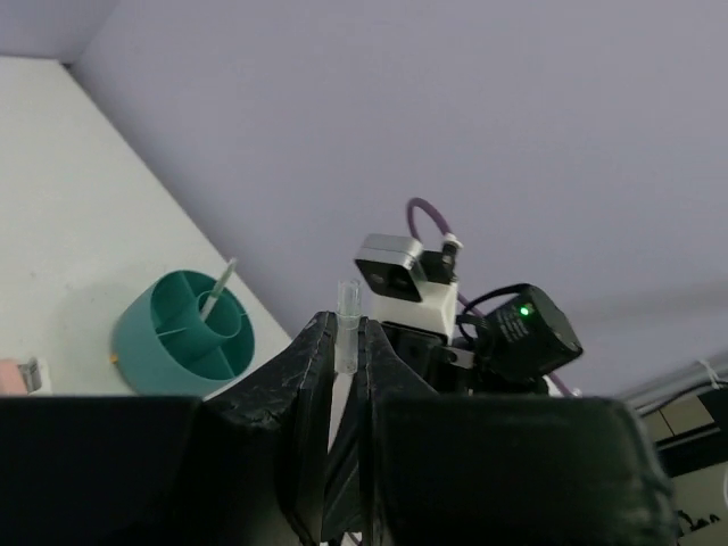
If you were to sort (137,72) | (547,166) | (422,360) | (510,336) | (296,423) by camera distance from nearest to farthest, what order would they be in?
1. (296,423)
2. (422,360)
3. (510,336)
4. (547,166)
5. (137,72)

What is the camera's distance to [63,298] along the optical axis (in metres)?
0.505

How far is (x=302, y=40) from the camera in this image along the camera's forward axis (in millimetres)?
658

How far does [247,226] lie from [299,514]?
752 mm

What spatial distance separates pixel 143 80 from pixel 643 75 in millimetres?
744

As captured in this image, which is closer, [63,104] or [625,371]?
[63,104]

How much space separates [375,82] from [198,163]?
0.331 metres

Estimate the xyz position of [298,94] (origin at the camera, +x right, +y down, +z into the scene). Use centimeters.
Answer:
(-10.1, -28.1, 68.7)

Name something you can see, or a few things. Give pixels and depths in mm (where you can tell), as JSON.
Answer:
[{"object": "teal cup", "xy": [182, 334], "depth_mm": 505}, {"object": "thin clear pen", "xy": [347, 311]}]

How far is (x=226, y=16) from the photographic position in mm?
666

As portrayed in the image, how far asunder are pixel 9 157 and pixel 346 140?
1.451 ft

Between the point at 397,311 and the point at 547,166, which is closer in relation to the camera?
the point at 397,311

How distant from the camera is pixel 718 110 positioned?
0.569m

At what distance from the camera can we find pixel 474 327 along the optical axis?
34.6cm

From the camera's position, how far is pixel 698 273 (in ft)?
2.137

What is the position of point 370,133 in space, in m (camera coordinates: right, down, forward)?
(0.010, -0.221, 0.687)

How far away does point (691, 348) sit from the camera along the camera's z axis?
2.298ft

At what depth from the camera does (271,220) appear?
0.773m
